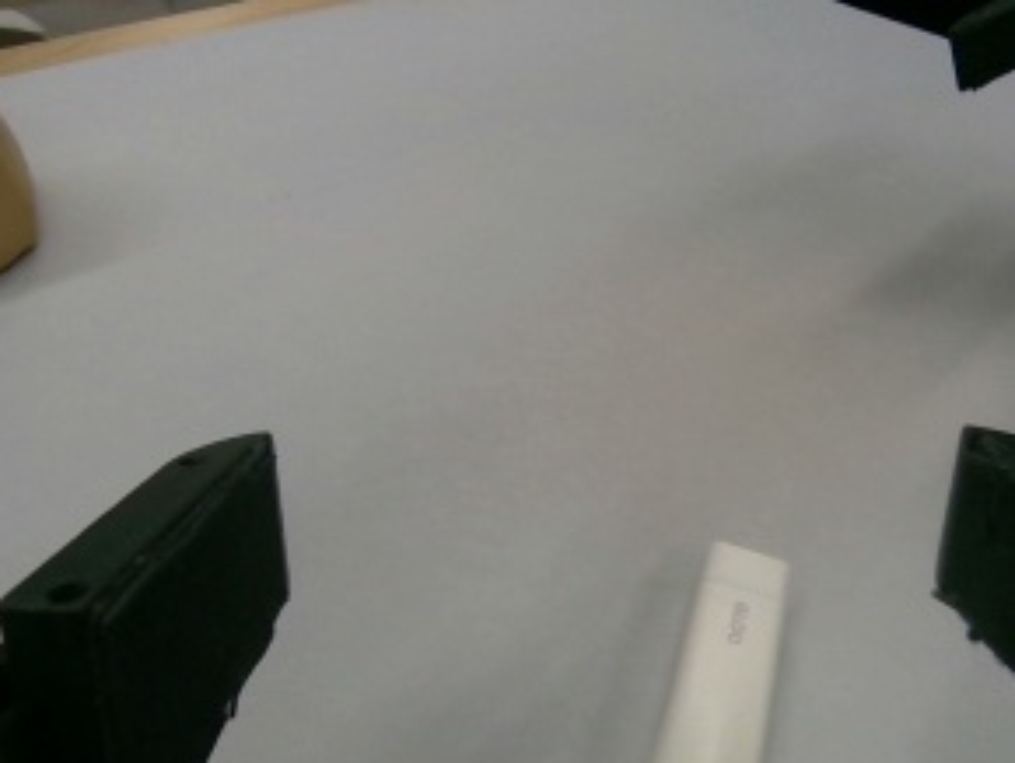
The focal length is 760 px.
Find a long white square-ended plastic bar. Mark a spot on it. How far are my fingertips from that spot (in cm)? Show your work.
Where the fingertips would meet: at (593, 470), depth ≈ 11.4 cm
Long white square-ended plastic bar: at (712, 701), depth ≈ 14.9 cm
Ahead = object depth - fingertip depth = 14.9 - 11.4 = 3.5 cm
Right of the fingertips ≈ 2.6 cm
Down from the fingertips ≈ 4.8 cm
Distance = √(ahead² + right² + down²) = √(3.5² + 2.6² + 4.8²) = 6.5 cm
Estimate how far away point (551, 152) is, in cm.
34.5
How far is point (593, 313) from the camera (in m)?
0.266
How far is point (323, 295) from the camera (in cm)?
26.3
